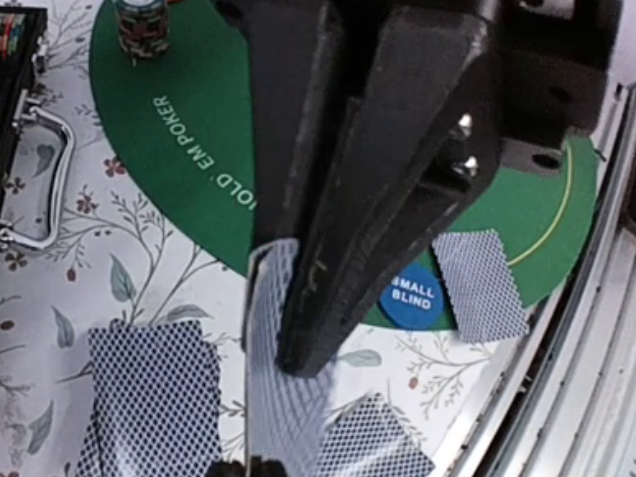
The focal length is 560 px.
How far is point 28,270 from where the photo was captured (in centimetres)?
30.0

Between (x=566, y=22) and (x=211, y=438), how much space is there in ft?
0.791

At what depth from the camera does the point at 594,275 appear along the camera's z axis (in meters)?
0.437

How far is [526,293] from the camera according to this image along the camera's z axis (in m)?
0.402

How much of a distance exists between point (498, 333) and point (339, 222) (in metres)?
0.297

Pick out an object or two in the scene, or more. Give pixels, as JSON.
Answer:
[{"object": "card", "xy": [291, 430]}]

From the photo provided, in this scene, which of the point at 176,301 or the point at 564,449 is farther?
the point at 564,449

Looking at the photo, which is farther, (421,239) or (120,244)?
(120,244)

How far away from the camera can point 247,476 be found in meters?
0.095

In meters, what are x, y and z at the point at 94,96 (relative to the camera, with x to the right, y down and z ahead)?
(-0.161, -0.103, 0.373)

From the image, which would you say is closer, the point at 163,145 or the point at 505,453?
the point at 505,453

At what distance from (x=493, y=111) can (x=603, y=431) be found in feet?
1.120

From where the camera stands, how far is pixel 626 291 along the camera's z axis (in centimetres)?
44.3

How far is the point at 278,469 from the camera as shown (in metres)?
0.089

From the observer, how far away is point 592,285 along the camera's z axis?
0.431m

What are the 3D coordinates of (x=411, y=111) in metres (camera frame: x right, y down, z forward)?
(0.018, -0.023, 0.101)

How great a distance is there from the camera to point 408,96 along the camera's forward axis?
101 mm

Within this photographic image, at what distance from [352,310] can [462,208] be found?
0.139ft
